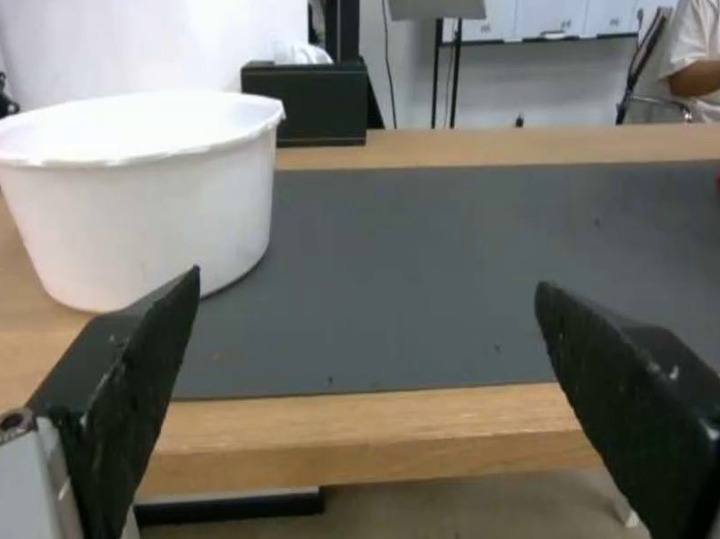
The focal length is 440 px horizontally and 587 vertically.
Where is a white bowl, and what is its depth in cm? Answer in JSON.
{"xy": [131, 189], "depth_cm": 26.6}
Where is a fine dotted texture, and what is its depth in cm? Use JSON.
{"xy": [396, 278], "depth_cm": 35.1}
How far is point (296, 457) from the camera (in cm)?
22.7
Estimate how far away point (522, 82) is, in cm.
301.2
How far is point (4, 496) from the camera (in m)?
0.06
